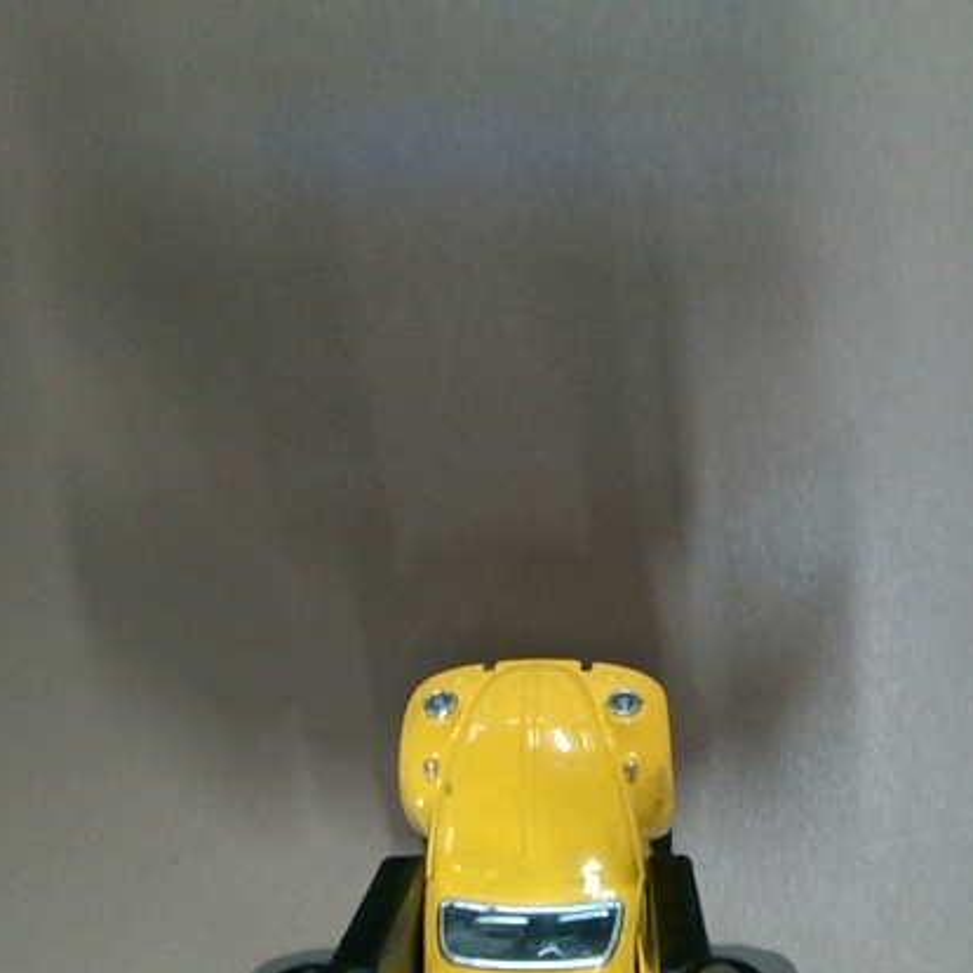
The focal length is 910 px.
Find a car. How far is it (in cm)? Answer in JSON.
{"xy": [537, 781], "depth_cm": 14.5}
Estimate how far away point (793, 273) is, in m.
0.148
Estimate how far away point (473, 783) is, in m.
0.146
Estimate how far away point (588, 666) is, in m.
0.160
